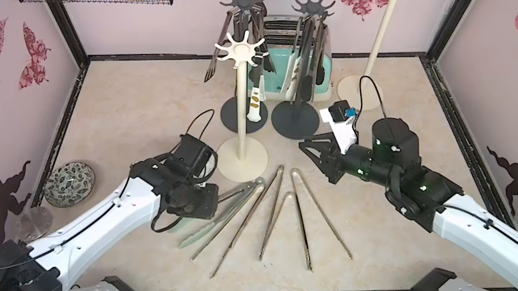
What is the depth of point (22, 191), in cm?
93.7
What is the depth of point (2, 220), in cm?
87.3
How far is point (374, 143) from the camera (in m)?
0.609
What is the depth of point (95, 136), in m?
1.037
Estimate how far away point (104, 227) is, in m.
0.484
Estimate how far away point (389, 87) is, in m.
1.136
